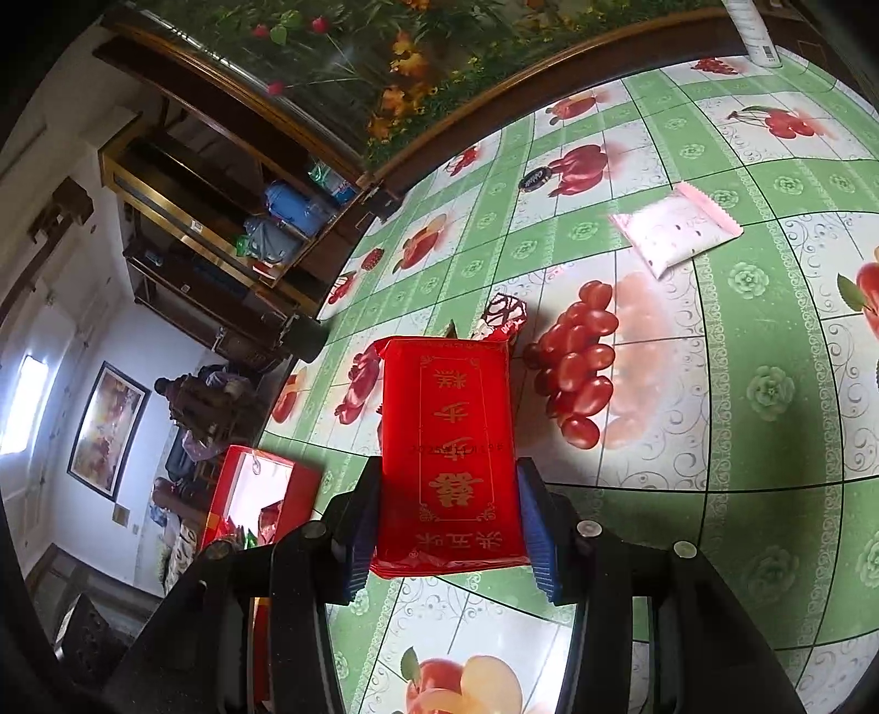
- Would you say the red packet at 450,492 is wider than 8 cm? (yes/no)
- No
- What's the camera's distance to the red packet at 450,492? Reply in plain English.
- From the viewpoint of this photo, the red packet at 450,492 is 109 mm away.
